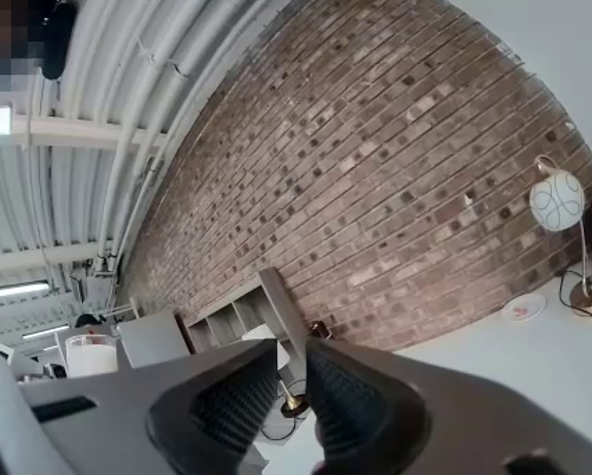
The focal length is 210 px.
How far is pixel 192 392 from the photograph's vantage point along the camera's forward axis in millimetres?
52

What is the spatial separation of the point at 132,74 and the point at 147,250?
1718 millimetres

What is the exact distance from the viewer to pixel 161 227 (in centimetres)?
173.2

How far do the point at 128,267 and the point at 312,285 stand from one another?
302.4 cm

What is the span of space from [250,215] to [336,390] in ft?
3.55

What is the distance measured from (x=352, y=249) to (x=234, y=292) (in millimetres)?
627

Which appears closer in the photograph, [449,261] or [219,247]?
[449,261]

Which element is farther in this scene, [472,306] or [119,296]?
[119,296]

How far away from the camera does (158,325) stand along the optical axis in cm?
145.9

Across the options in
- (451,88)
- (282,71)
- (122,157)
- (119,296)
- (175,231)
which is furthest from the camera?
(119,296)

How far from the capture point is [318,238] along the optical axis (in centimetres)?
91.0

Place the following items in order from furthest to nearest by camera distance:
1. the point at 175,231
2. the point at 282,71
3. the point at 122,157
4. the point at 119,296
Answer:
1. the point at 119,296
2. the point at 175,231
3. the point at 122,157
4. the point at 282,71

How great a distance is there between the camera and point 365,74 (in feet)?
2.34

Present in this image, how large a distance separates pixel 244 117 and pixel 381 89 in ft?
2.45

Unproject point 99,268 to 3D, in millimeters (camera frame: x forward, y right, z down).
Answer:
(2198, -2717, 435)

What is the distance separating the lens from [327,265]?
0.90 meters

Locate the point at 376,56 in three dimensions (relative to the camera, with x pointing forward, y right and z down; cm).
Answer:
(67.6, 34.0, -75.1)

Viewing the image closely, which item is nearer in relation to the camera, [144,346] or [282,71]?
[282,71]

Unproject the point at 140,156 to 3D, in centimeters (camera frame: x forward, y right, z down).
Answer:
(128.9, -117.0, -61.7)

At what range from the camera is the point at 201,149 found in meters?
1.31

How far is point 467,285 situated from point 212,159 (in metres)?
1.48

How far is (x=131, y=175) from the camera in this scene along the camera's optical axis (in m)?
1.41

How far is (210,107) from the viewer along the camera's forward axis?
4.056 feet
